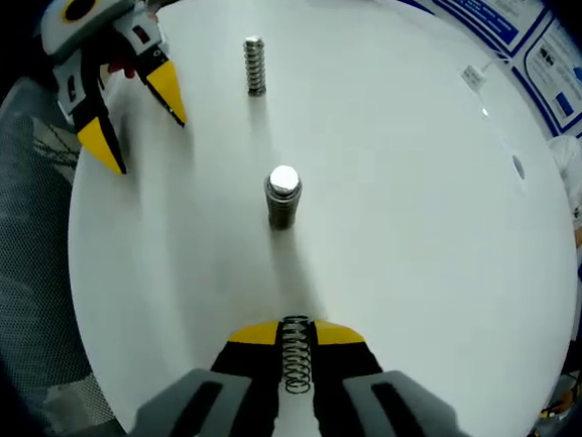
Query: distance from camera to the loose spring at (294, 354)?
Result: Roughly 0.102 meters
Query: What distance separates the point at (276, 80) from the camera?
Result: Roughly 0.171 meters
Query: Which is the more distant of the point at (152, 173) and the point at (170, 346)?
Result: The point at (152, 173)
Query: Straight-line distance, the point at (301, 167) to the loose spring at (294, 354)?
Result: Roughly 0.121 meters
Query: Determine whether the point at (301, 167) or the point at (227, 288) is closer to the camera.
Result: The point at (227, 288)
